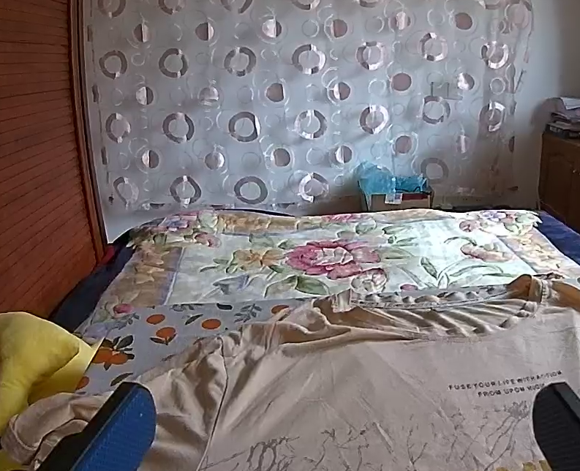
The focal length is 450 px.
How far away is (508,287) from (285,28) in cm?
177.3

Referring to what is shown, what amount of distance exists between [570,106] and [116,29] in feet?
7.322

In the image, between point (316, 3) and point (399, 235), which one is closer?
point (399, 235)

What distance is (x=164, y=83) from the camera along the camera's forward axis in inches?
77.84

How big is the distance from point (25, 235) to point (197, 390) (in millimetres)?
754

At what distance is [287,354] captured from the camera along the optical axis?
1.256ft

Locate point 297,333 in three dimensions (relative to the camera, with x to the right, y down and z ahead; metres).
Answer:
(0.006, 0.088, 0.403)

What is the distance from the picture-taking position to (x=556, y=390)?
0.276ft

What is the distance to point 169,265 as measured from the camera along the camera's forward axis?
1.148m

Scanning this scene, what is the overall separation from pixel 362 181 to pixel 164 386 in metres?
1.831

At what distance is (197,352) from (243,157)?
178.0 centimetres

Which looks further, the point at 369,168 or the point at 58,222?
the point at 369,168

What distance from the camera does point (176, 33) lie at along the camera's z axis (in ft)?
6.229

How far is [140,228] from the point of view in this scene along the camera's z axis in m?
1.435

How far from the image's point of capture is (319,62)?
1967 mm

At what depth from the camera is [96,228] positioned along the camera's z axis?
1.264m

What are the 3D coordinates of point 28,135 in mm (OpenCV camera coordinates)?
(-602, -232, 894)

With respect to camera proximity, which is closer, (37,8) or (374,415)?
(374,415)

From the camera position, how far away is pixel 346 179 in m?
2.149

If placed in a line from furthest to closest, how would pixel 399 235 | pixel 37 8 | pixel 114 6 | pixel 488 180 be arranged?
pixel 488 180, pixel 114 6, pixel 399 235, pixel 37 8

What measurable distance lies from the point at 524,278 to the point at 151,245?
3.436 ft

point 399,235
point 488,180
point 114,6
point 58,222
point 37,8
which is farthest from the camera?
point 488,180

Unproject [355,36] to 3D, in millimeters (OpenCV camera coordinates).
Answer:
(278, -919, 1926)
